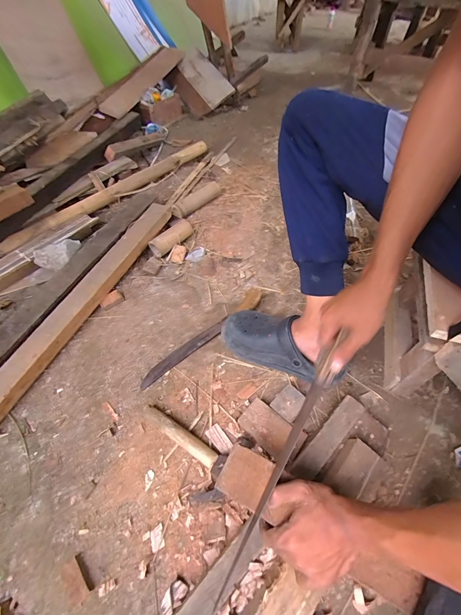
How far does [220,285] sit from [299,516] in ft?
1.852

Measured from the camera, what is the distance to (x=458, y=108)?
286 mm

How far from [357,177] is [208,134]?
1163mm

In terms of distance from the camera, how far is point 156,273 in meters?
0.794

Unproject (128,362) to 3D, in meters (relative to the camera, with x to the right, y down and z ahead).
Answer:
(-0.231, 0.123, 0.635)

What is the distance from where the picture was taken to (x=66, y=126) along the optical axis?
102.1 centimetres

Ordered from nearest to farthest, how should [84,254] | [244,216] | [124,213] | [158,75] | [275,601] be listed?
1. [275,601]
2. [84,254]
3. [124,213]
4. [244,216]
5. [158,75]

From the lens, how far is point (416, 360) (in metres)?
0.520

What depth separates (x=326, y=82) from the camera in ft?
6.117

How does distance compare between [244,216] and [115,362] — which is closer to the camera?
[115,362]

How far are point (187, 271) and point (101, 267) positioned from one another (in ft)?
0.746

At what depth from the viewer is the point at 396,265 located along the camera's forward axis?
0.354 meters

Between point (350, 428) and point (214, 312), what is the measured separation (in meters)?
0.390

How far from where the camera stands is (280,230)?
3.032ft

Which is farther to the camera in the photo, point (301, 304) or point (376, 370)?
point (301, 304)

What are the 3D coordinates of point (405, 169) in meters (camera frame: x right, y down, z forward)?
(0.204, -0.161, 0.326)

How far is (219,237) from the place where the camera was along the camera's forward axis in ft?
2.950

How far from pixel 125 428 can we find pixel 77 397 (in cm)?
12.8

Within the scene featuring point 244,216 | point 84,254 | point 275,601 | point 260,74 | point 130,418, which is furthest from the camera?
point 260,74

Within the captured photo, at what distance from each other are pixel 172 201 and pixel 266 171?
44.3 centimetres

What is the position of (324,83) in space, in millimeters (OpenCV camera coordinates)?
(623, -1484, 1860)

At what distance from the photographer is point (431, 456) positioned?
0.524 m

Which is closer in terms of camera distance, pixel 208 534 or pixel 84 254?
pixel 208 534
